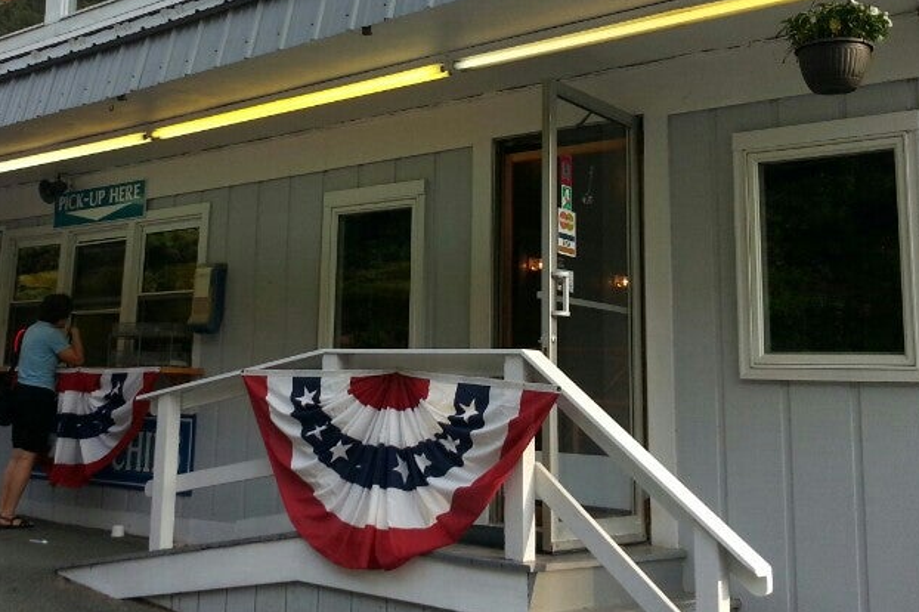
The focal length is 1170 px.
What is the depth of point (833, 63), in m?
4.695
